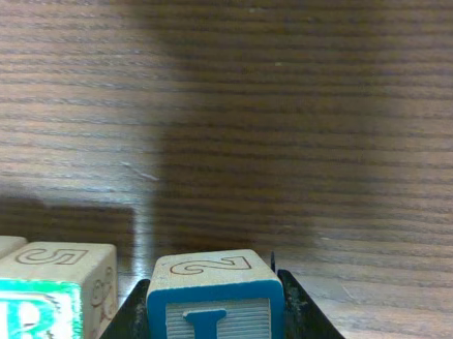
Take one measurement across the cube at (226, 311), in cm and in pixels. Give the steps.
Real span ≈ 3.0 cm
Edges: (147, 311), (282, 311)
Span in the image = 282 - 147 = 135 px
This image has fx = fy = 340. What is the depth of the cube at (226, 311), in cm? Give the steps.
Distance = focal length × real span / span in the image = 340 × 3.0 / 135 = 7.6 cm
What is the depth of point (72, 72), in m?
0.106
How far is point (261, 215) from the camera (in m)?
0.110
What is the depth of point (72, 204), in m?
0.112
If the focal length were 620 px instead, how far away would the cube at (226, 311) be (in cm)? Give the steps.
Distance = focal length × real span / span in the image = 620 × 3.0 / 135 = 13.8 cm
